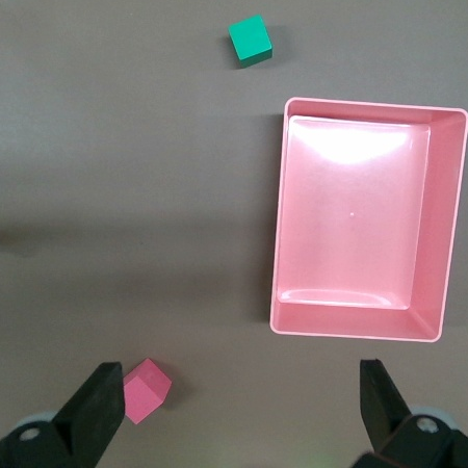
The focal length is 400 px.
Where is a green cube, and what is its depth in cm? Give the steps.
Pixel: (249, 35)
Edge pixels: (234, 47), (267, 35)
Span in the image = sqrt((267 - 234)**2 + (47 - 35)**2) = 35 px
True span ~ 4.9 cm
Depth = focal length * true span / span in the image = 400 * 4.9 / 35 = 56.0 cm
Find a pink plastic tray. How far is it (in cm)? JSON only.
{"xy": [371, 172], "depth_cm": 63.2}
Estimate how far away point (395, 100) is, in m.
0.617
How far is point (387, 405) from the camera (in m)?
0.116
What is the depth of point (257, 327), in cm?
67.3
